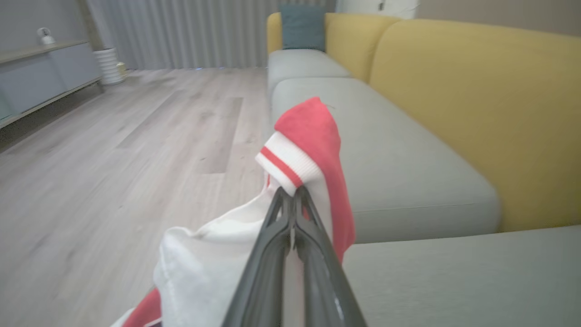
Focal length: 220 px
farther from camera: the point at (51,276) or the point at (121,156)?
The point at (121,156) is the farther one.

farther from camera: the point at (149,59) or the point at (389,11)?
The point at (149,59) is the farther one.

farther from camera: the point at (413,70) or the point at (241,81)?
The point at (241,81) is the farther one.

